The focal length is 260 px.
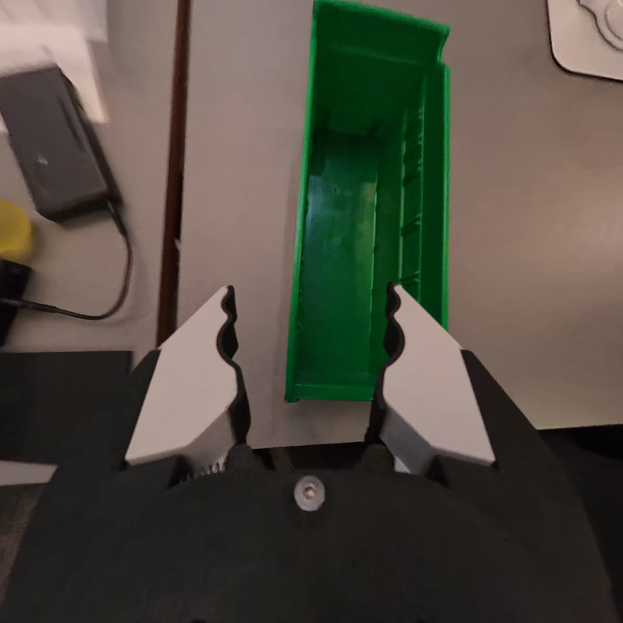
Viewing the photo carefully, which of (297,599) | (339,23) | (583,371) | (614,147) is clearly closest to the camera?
(297,599)

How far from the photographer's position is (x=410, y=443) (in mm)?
64

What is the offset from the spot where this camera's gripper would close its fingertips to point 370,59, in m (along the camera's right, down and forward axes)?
(0.049, -0.195, 0.067)

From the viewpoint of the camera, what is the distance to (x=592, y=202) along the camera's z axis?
0.333 metres

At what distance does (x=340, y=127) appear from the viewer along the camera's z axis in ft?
0.930

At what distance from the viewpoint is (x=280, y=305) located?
0.855 ft

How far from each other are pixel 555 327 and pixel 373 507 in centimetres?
38.0

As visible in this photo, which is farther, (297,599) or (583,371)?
(583,371)

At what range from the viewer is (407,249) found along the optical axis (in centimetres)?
22.1

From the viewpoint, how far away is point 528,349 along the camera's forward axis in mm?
299

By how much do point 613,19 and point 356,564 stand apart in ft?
2.201

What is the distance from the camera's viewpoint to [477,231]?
0.997 ft

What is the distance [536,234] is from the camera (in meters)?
0.316

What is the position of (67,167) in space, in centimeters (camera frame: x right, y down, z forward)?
(-20.6, -12.1, 22.0)

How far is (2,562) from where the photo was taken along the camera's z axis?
740 mm

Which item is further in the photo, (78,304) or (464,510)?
(78,304)

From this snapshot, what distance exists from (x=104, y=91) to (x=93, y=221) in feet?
0.429

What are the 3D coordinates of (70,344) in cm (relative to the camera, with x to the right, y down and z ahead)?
(-20.8, 2.9, 22.5)

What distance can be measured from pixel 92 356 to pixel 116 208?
0.135 m

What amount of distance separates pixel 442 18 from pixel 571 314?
39.8 cm

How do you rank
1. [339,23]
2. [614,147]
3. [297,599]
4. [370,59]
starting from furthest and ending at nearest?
[614,147] → [370,59] → [339,23] → [297,599]

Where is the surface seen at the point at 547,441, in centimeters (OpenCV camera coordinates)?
(27.4, 15.0, 30.3)

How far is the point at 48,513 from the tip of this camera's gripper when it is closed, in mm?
126

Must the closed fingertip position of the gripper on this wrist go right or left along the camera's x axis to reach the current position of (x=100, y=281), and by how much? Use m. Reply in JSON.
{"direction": "left", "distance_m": 0.189}

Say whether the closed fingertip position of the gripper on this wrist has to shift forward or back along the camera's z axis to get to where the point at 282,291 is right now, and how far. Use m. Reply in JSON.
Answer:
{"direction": "forward", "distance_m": 0.111}

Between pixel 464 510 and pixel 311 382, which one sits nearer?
pixel 464 510

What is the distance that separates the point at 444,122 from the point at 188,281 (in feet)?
0.812
